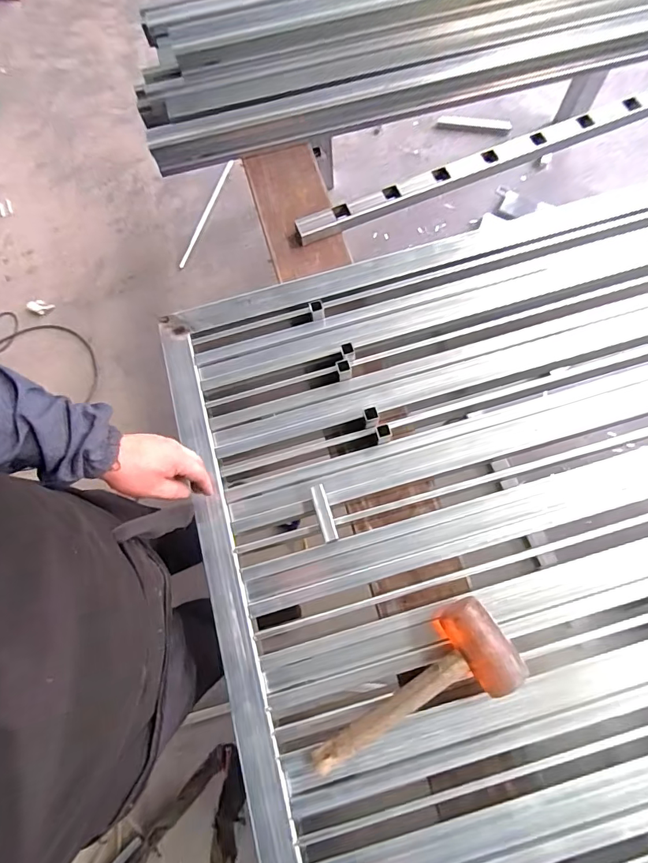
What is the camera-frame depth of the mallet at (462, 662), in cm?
54.8
